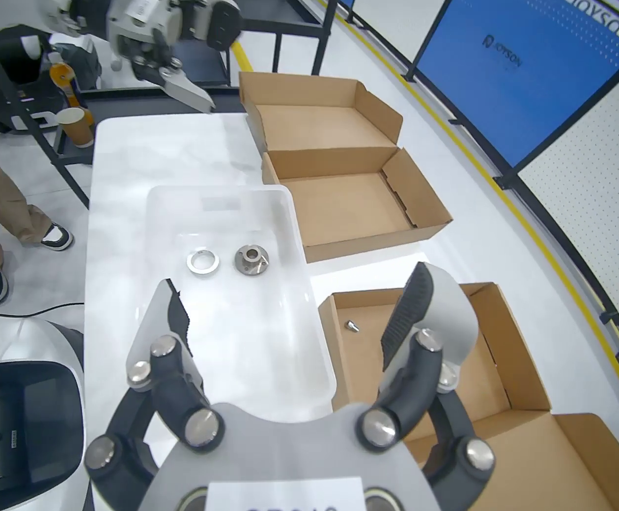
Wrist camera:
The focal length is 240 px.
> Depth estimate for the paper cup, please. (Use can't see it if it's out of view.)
About 58.5 centimeters
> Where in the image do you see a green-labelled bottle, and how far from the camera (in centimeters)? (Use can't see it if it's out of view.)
can't see it
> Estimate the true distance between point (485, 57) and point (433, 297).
About 244.0 centimeters
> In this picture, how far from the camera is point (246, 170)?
About 47.0 centimeters
